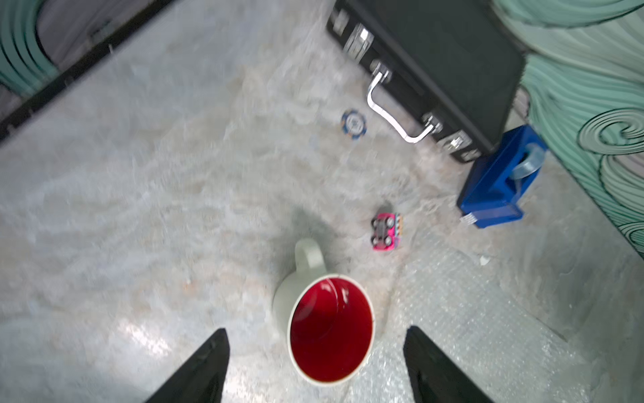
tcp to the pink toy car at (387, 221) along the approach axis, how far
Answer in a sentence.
The pink toy car at (387, 221) lies ahead of the gripper tips, along the gripper axis, by 19.5 cm.
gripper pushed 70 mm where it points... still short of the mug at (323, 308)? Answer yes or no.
yes
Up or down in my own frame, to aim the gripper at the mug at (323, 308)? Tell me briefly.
It's down.
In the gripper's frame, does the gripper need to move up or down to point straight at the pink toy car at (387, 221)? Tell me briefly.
Go down.
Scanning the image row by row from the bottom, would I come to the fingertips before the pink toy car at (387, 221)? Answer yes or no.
Yes.
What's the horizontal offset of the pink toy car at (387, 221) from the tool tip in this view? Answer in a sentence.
Relative to the jaws, the side-to-side position of the pink toy car at (387, 221) is 9.2 cm to the right.
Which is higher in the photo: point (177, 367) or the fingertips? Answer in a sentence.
The fingertips are higher in the photo.
